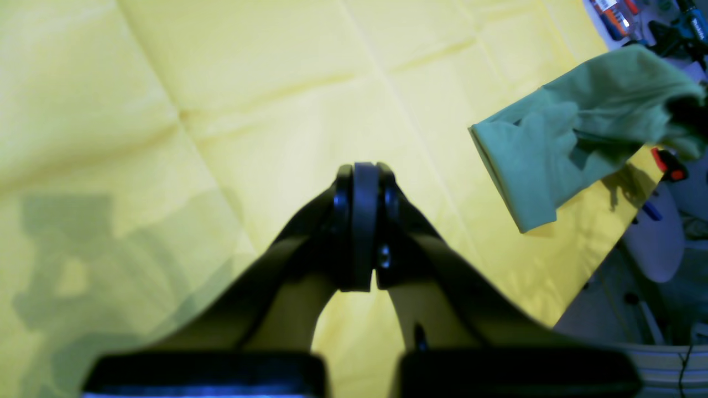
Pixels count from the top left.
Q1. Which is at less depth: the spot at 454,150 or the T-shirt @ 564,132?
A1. The spot at 454,150

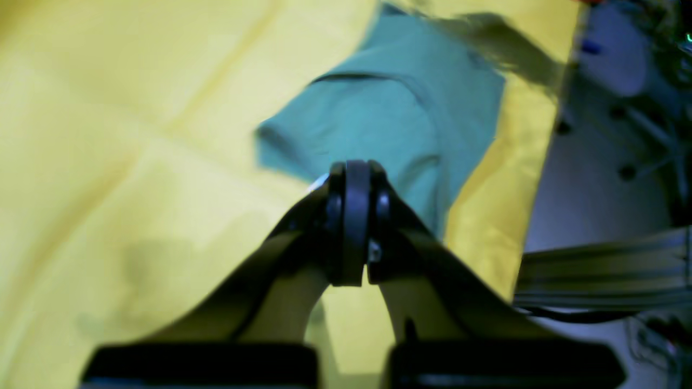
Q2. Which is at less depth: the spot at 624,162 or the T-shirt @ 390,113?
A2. The T-shirt @ 390,113

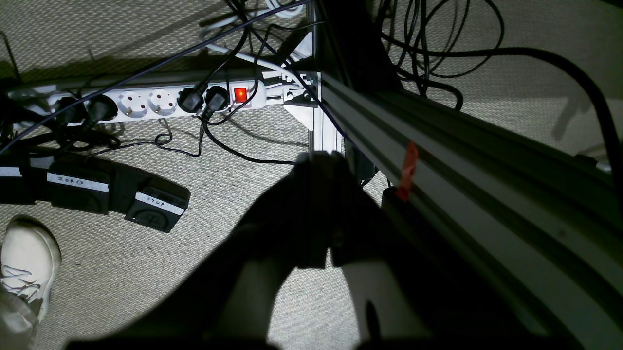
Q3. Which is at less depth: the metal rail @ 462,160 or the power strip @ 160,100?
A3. The metal rail

